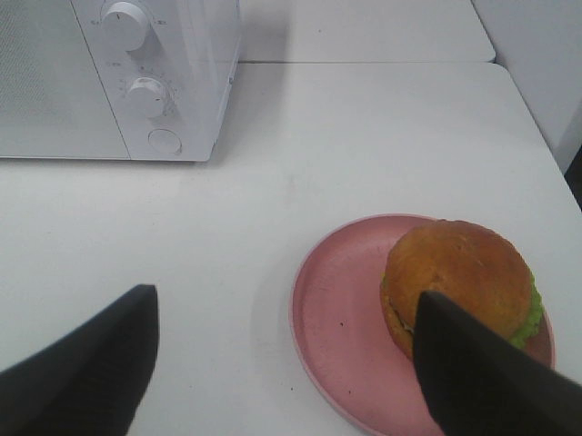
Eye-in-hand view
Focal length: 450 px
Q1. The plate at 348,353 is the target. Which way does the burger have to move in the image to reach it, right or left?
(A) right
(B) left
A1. (B) left

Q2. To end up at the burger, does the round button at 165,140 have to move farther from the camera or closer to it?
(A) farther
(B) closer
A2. (B) closer

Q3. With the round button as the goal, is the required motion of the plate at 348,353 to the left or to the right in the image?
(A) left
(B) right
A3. (A) left

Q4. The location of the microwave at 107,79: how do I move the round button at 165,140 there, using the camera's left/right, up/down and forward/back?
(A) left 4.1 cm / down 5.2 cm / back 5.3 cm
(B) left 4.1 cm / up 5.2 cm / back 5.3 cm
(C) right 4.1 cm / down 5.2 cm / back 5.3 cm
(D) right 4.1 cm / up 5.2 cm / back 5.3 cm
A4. (B) left 4.1 cm / up 5.2 cm / back 5.3 cm

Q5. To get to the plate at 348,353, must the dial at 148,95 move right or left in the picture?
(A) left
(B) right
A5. (B) right

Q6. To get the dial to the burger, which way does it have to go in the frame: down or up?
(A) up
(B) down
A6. (B) down

